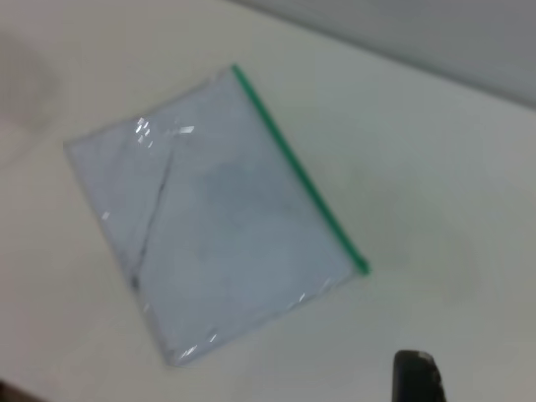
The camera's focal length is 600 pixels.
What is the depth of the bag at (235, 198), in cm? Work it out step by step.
Actual size ≈ 23.2 cm
Edge pixels: (116, 258), (300, 166)
Size in pixels = √((300 − 116)² + (258 − 166)²) = 206 px
Depth = focal length × actual size ÷ size in pixels = 600 × 23.2 ÷ 206 = 67.6 cm
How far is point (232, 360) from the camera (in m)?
0.599
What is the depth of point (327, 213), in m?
0.680
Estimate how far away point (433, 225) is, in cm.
68.3
